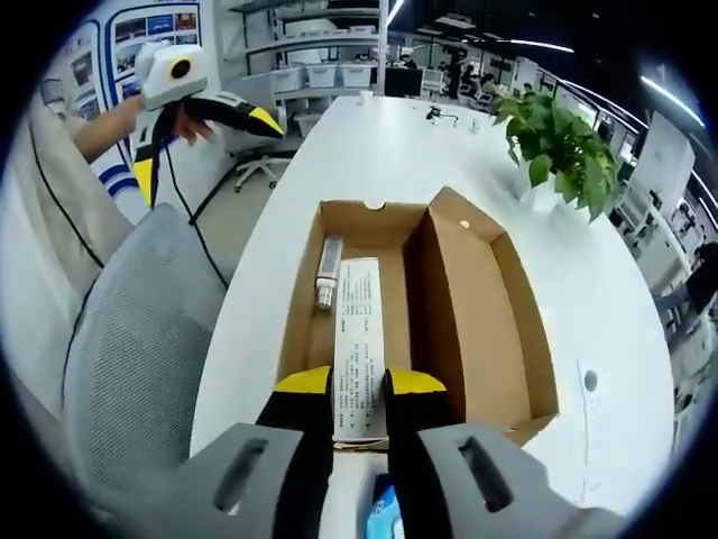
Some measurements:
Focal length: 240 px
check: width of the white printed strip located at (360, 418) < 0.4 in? nope
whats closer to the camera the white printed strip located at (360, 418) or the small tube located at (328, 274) white printed strip
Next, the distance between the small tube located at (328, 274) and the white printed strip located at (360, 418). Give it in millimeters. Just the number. 227
